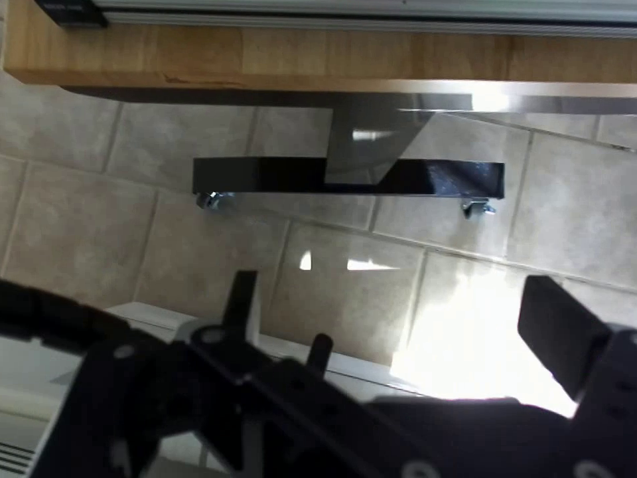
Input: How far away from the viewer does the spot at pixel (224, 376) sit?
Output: 0.099 meters.
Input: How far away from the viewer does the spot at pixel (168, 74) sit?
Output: 0.359 meters.
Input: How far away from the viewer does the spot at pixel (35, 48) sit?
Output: 0.351 meters.
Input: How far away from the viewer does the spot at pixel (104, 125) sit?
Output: 1.080 meters.
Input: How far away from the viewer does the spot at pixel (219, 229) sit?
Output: 1.075 meters.
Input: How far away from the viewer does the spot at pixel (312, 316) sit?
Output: 1.074 meters.
